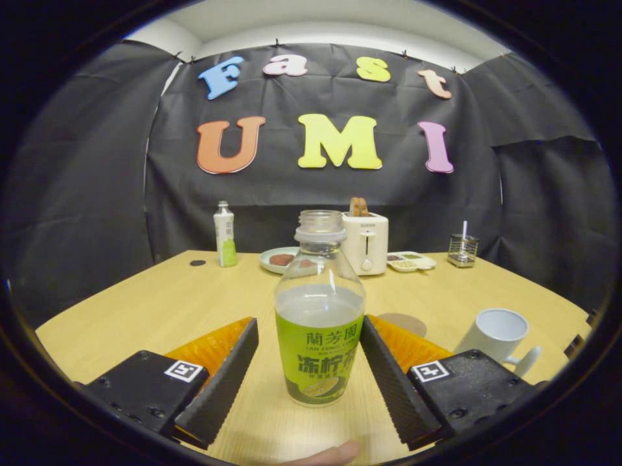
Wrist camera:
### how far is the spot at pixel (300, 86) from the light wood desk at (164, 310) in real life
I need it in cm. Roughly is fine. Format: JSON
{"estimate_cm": 106}

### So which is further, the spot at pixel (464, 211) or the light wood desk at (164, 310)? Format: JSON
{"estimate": "spot at pixel (464, 211)"}

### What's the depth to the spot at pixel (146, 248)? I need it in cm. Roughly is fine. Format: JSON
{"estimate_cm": 69}

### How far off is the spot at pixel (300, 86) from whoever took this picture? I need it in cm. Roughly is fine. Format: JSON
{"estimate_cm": 73}

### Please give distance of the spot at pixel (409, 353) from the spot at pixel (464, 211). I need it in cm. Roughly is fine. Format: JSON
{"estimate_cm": 99}

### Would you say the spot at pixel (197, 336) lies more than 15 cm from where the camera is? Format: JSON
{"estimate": true}

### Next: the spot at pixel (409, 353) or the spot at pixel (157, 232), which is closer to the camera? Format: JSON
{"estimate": "spot at pixel (409, 353)"}

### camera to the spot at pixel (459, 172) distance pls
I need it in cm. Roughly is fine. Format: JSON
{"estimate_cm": 76}

